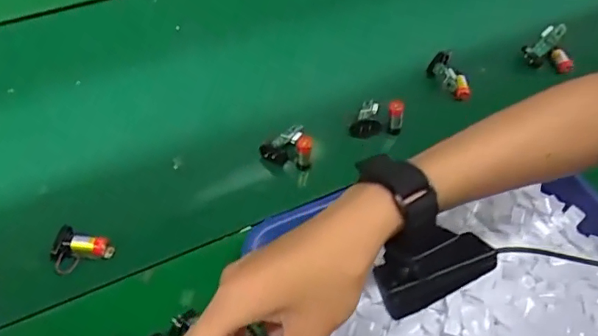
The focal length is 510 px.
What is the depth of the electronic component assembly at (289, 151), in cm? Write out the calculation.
Edges: (260, 145), (307, 179)
True size ≈ 6.0 cm
Size in the image = √((307 - 260)² + (179 - 145)²) = 58 px
Distance = focal length · true size / size in the image = 510 · 6.0 / 58 = 52.8 cm
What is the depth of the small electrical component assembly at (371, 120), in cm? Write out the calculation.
Edges: (350, 125), (402, 125)
True size ≈ 5.8 cm
Size in the image = 402 - 350 = 52 px
Distance = focal length · true size / size in the image = 510 · 5.8 / 52 = 56.9 cm
